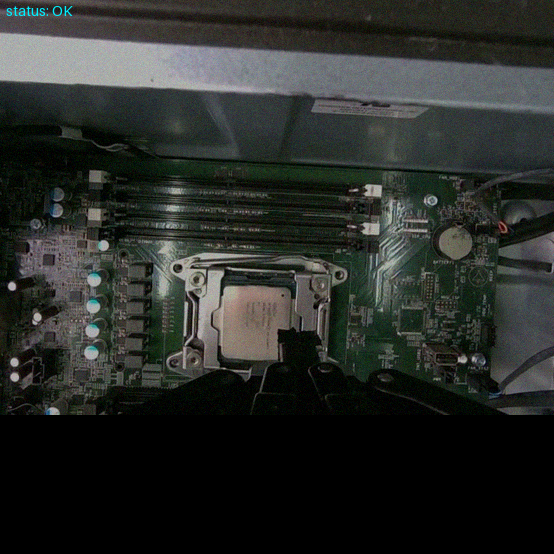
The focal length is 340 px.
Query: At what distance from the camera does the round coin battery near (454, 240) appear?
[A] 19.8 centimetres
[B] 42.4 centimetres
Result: A
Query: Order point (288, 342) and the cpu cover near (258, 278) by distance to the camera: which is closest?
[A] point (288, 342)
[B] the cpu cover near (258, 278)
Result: A
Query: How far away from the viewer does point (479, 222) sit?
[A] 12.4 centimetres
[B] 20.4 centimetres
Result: B
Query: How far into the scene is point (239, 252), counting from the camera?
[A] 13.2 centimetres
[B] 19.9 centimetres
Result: B
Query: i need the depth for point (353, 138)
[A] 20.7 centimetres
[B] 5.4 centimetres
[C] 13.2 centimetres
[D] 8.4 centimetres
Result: C
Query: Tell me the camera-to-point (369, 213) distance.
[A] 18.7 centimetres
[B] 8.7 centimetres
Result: A
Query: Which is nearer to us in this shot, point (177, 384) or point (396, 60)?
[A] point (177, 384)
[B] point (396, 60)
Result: B
